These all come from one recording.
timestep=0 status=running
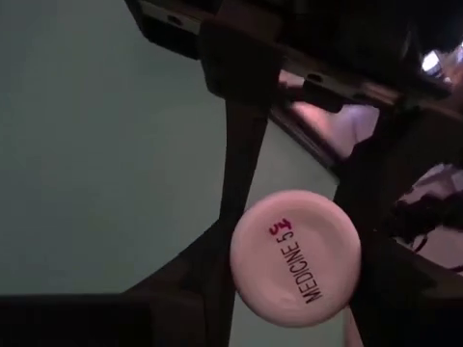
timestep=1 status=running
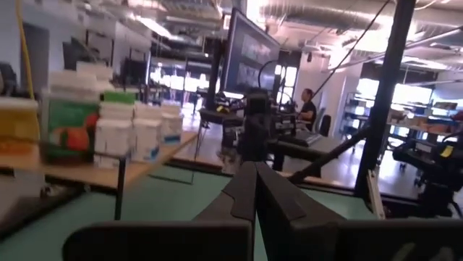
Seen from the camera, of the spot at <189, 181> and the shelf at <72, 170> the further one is the spot at <189, 181>.
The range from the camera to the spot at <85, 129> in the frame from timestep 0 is 27.5 centimeters.
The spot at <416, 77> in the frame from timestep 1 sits 402.2 centimeters from the camera.
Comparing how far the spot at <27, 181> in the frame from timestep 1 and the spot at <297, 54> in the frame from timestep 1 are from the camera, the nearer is the spot at <27, 181> in the frame from timestep 1.
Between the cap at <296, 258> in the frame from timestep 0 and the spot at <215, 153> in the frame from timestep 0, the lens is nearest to the cap at <296, 258> in the frame from timestep 0.
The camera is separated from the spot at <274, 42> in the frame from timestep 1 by 162.0 centimeters.
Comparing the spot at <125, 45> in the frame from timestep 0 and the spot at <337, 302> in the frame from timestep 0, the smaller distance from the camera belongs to the spot at <337, 302> in the frame from timestep 0.
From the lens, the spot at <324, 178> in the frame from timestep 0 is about 51.2 centimeters away.
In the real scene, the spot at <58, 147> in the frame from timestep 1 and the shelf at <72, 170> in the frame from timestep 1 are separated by 3.2 centimeters, point to point.
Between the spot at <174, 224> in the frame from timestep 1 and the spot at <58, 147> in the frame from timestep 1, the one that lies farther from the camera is the spot at <58, 147> in the frame from timestep 1.
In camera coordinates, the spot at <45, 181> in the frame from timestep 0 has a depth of 23.7 centimeters.
